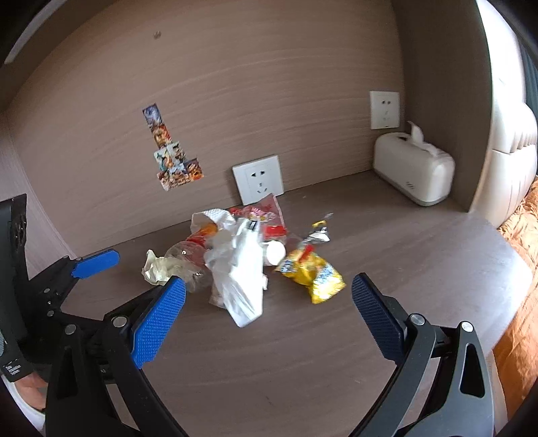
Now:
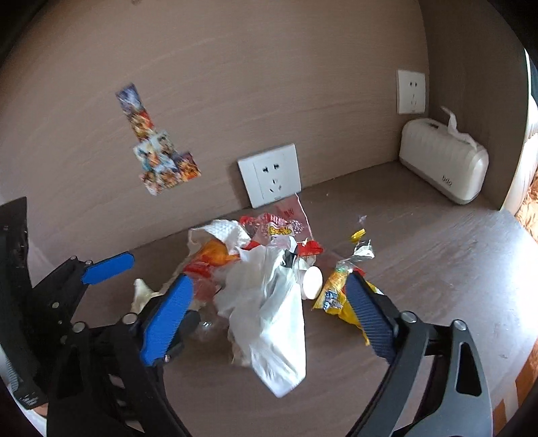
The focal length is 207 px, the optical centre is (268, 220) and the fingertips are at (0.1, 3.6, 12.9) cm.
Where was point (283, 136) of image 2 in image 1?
[269, 149]
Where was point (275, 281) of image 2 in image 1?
[240, 237]
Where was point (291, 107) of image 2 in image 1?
[275, 126]
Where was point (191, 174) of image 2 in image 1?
[196, 175]
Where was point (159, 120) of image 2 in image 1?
[174, 133]
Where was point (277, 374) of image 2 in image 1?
[240, 308]
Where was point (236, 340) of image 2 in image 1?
[214, 281]
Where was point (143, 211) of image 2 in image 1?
[157, 203]
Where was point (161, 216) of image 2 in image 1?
[171, 207]
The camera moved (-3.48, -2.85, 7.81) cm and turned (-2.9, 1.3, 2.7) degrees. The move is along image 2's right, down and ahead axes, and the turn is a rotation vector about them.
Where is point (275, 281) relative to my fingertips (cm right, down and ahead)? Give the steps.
Match in image 1: (240, 237)
Lens distortion: small
Corrected for the turn = (240, 237) rotated by (2.9, -1.3, -2.7) degrees = (236, 228)
Disparity in y = 228 - 281 = -53 px
Pixels from centre = 228 - 220 = 8 px
Depth = (focal length * move down - pixels from centre * move ahead) / disparity = (207 * (-2.85) - 8 * 7.81) / (-53) = (-589.95 - 62.48) / (-53) = -652.43 / (-53) = 12.3 cm
Right of the camera = (x - centre x) * depth / focal length = (275 - 268) * 12.3 / 207 = 0.4 cm
Down from the camera = (y - centre y) * depth / focal length = (281 - 220) * 12.3 / 207 = 3.6 cm
From the fingertips = (right, down, depth) - fingertips = (0.4, 3.6, 12.3) - (0.1, 3.6, 12.9) = (0.3, 0.0, -0.6) cm
Between the fingers? yes
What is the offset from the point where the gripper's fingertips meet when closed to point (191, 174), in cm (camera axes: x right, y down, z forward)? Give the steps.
Match in image 1: (196, 175)
Lens distortion: small
Corrected for the turn = (196, 175) rotated by (2.9, -1.3, -2.7) degrees = (187, 167)
Disparity in y = 167 - 174 = -7 px, too small to triangulate
Estimated depth: about 27.4 cm
Right of the camera: about -10.9 cm
Down from the camera: about -6.6 cm
From the fingertips = (right, down, depth) - fingertips = (-10.9, -6.6, 27.4) - (0.1, 3.6, 12.9) = (-11.0, -10.2, 14.5) cm
Between the fingers? no
